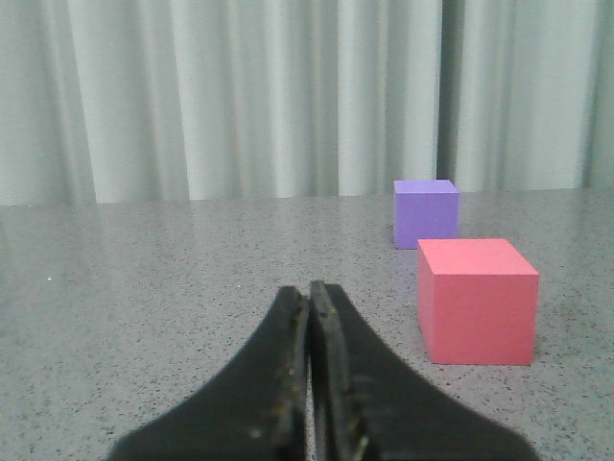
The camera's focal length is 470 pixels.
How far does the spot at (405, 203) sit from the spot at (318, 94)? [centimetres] Just about 29.3 centimetres.
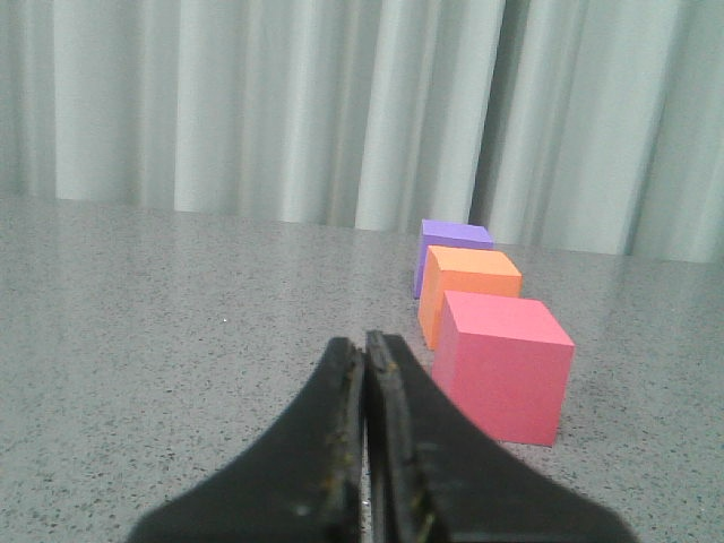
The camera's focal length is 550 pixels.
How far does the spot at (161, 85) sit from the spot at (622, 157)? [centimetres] Just about 58.2 centimetres.
